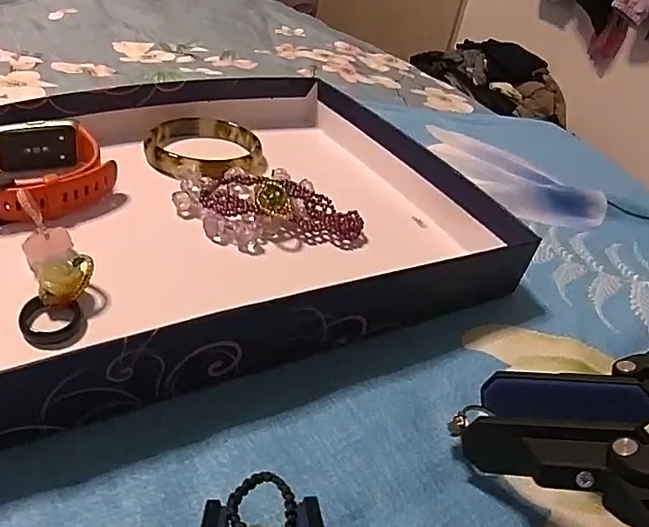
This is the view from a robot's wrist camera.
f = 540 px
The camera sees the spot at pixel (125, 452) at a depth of 13.3 centimeters.
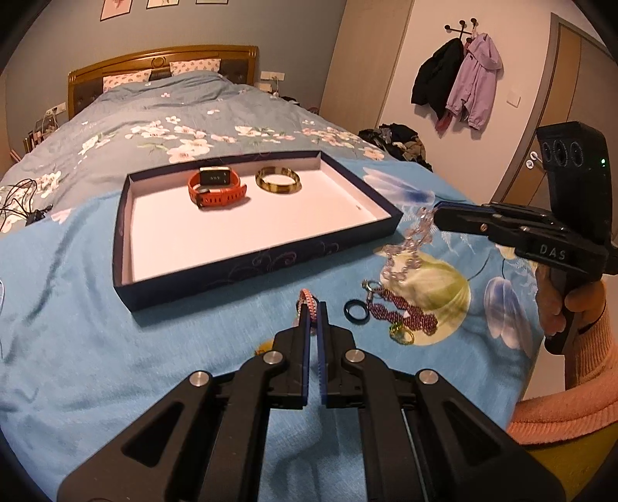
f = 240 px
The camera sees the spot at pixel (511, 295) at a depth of 24.9 centimeters.
